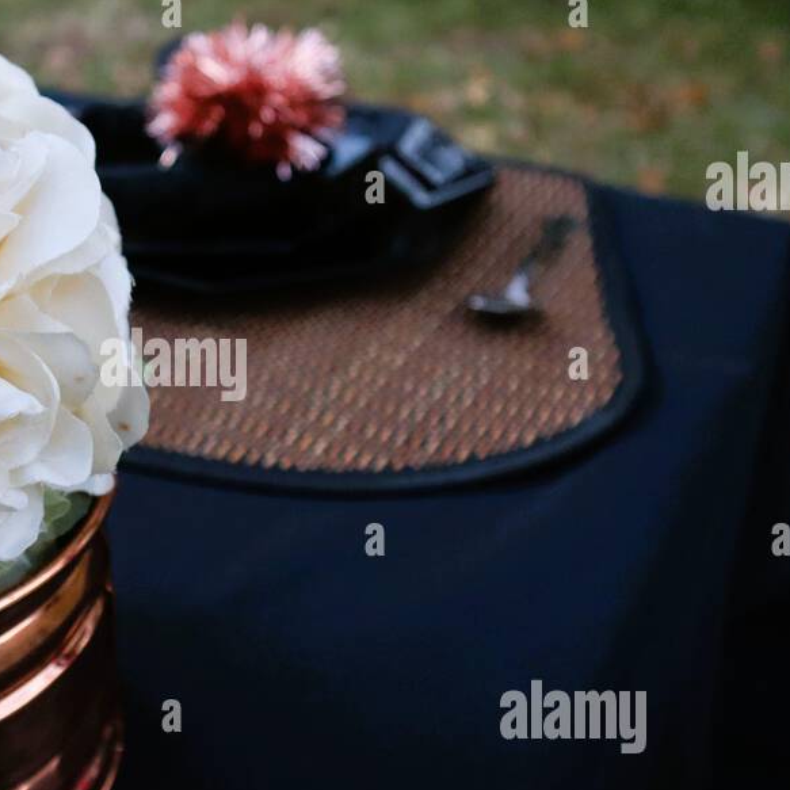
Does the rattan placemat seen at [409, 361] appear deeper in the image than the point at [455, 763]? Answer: Yes
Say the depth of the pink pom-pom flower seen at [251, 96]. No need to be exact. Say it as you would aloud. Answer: Eighty-two centimetres
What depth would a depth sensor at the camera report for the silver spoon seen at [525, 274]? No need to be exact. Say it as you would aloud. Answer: Eighty-six centimetres
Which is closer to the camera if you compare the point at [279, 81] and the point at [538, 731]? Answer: The point at [538, 731]
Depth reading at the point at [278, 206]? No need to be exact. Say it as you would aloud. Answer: Eighty-four centimetres
